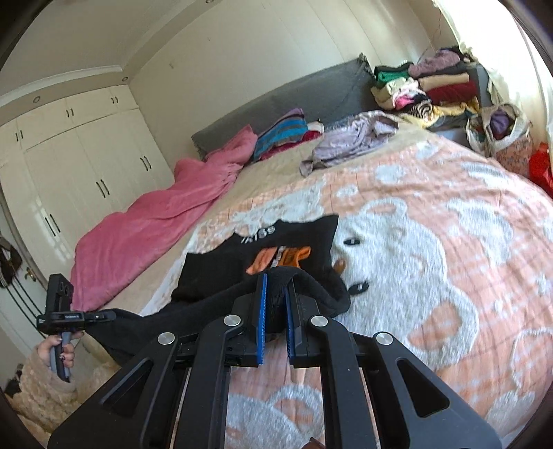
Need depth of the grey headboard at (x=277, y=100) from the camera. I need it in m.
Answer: Around 1.919 metres
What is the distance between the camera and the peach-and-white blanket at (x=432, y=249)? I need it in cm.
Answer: Around 23.6 centimetres
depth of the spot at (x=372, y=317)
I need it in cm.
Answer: Around 21.4 centimetres
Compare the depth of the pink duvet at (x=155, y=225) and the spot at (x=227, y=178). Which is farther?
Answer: The spot at (x=227, y=178)
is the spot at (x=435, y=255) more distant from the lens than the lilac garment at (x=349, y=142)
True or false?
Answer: False
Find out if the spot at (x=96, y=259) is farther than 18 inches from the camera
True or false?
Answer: True
